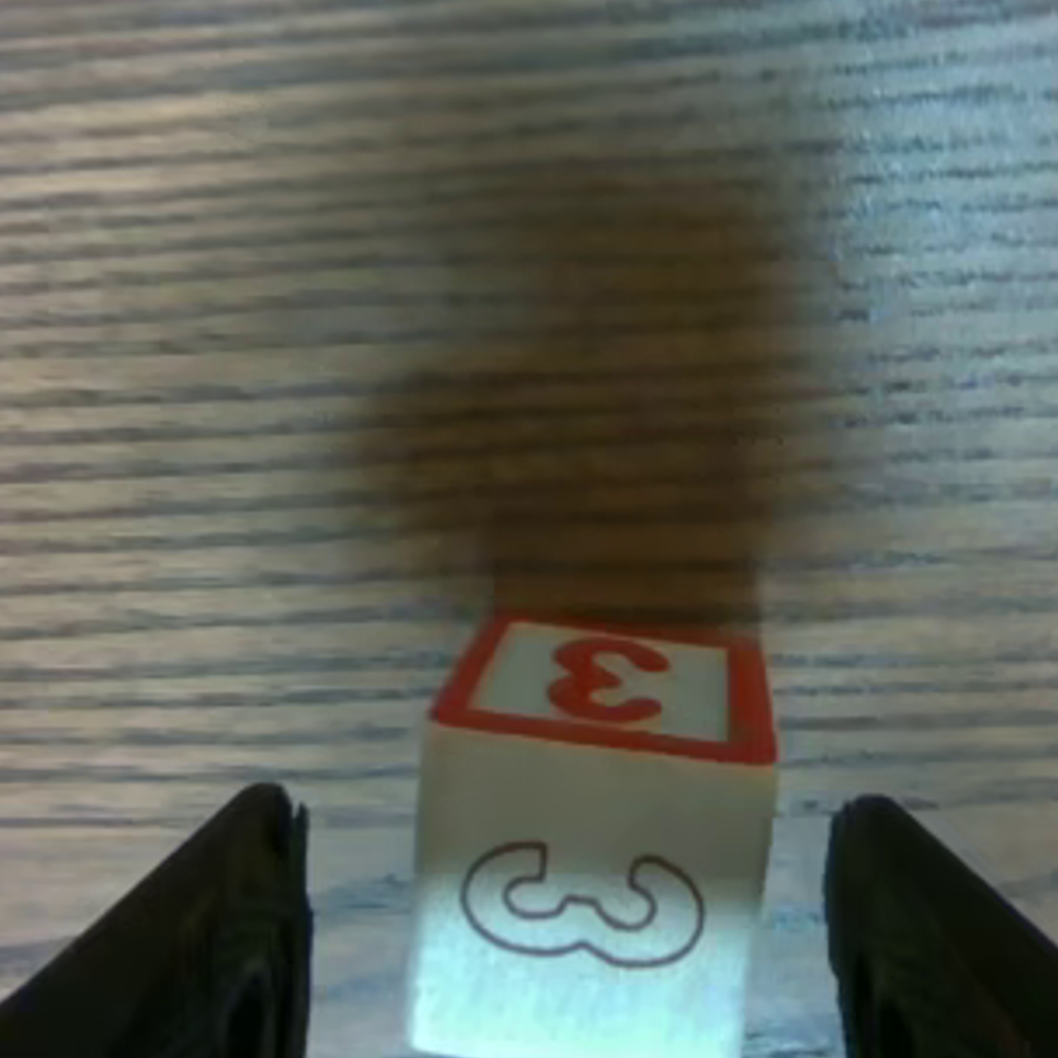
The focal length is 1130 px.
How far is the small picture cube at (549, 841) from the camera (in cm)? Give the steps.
True size: about 2.8 cm
Opposite edges: (419, 835), (766, 852)
Size in the image = sqrt((766 - 419)^2 + (852 - 835)^2) = 347 px
Depth = focal length * true size / size in the image = 1130 * 2.8 / 347 = 9.1 cm
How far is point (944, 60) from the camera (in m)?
0.108
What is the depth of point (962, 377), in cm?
11.3
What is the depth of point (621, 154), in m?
0.112
